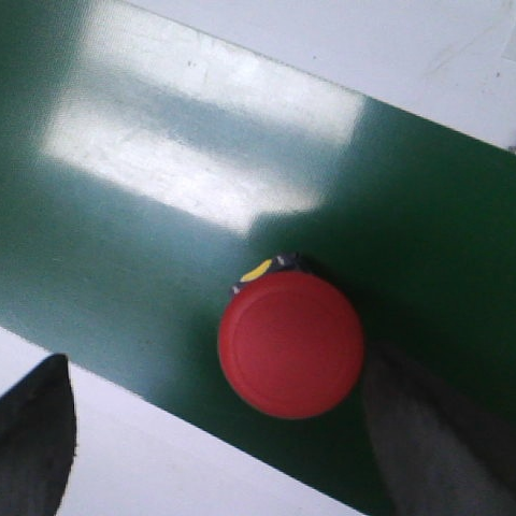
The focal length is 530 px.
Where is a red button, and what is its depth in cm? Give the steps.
Location: (289, 330)
Opposite edges: (291, 272), (291, 418)
Size in the image = 418 - 272 = 146 px
Real size: about 3.9 cm
Depth = focal length * real size / size in the image = 530 * 3.9 / 146 = 14.2 cm
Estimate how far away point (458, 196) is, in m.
0.200
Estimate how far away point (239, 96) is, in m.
0.213
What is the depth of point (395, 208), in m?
0.204
